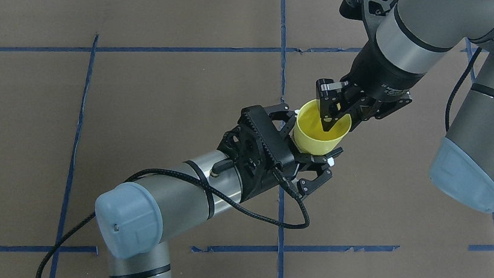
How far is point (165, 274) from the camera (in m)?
0.533
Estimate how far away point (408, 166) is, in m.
0.810
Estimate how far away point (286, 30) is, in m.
0.912
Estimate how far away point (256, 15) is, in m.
0.929
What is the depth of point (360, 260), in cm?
75.2
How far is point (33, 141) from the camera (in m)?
0.824
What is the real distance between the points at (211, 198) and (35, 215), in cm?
48.4
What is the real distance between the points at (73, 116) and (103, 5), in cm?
26.1
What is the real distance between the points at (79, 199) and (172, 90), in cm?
26.7
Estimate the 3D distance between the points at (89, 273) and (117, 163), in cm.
19.6
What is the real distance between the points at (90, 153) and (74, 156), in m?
0.031
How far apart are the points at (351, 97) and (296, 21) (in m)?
0.428
